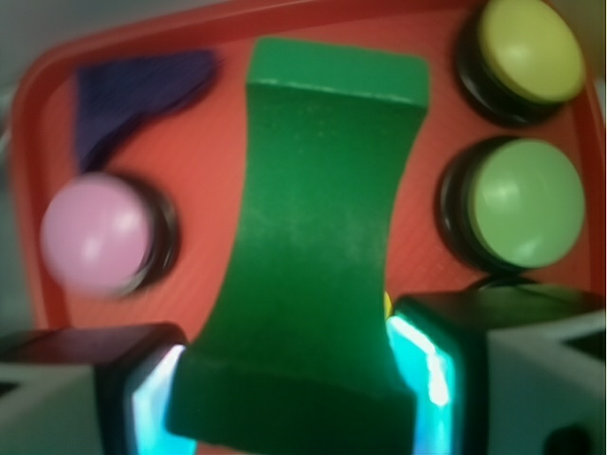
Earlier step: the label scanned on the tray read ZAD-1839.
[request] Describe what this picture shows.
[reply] A gripper is at a green block with a curved, tapering shape above a red tray that also holds a dark blue piece and round pink, yellow and green pieces with dark bases.
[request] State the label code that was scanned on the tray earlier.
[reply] ZAD-1839
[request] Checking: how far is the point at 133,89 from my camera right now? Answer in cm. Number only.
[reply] 20.0
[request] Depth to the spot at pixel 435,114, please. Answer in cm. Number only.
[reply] 20.4
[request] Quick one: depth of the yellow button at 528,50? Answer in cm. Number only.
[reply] 16.2
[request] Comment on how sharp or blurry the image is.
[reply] The image is somewhat blurry, with soft edges on the objects.
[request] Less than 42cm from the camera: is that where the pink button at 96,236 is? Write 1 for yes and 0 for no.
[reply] 1
